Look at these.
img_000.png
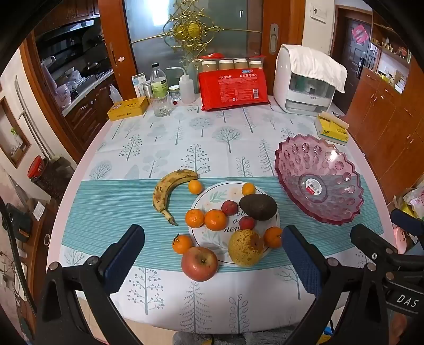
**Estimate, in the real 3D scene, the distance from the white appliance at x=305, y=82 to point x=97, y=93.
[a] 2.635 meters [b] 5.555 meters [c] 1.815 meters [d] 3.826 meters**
[c] 1.815 meters

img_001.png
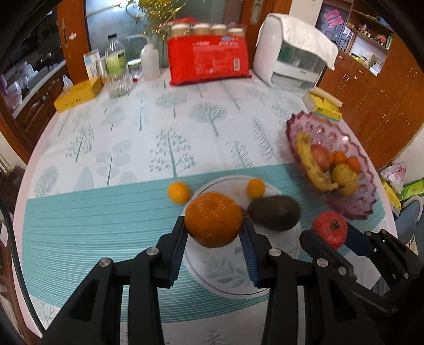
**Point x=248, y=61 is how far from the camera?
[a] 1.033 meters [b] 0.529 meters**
[b] 0.529 meters

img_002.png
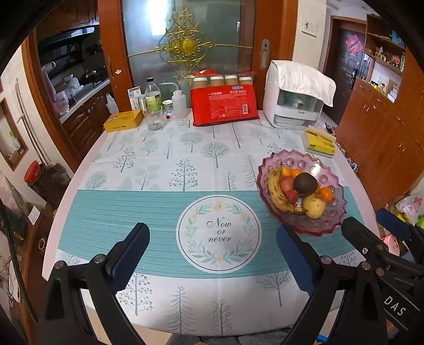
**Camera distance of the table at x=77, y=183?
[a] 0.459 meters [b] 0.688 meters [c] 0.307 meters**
[a] 0.459 meters

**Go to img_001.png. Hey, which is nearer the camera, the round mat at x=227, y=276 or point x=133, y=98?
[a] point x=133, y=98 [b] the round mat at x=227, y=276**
[b] the round mat at x=227, y=276

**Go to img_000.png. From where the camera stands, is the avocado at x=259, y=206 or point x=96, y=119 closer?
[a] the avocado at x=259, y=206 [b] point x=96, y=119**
[a] the avocado at x=259, y=206

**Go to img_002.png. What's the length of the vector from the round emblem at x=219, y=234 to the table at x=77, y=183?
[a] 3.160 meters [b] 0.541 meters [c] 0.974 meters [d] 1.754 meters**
[b] 0.541 meters

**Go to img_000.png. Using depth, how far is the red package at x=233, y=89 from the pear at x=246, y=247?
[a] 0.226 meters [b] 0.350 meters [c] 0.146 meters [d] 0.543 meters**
[d] 0.543 meters

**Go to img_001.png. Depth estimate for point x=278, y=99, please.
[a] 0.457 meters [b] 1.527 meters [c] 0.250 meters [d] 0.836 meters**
[a] 0.457 meters

